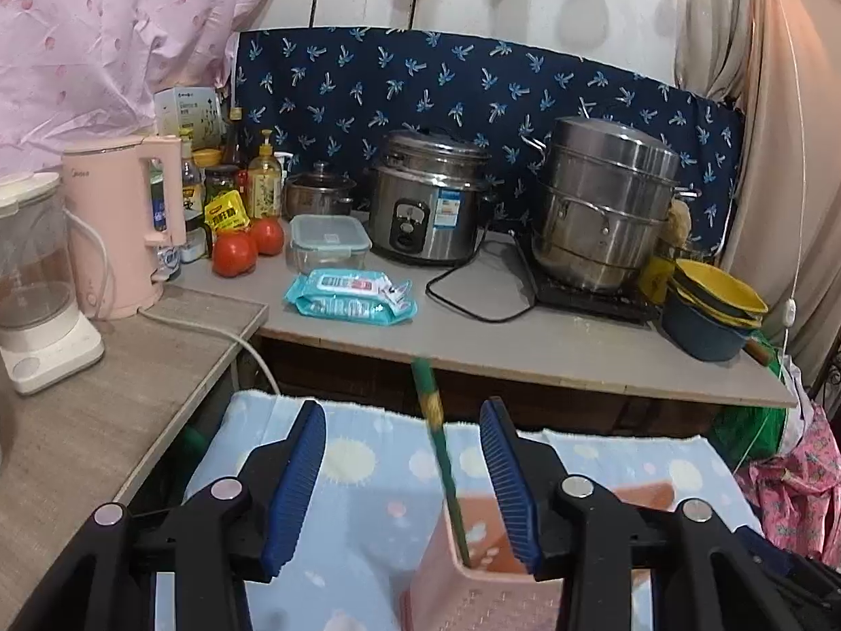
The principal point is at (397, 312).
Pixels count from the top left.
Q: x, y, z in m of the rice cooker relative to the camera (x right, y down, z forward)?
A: 0.060, -0.214, 0.787
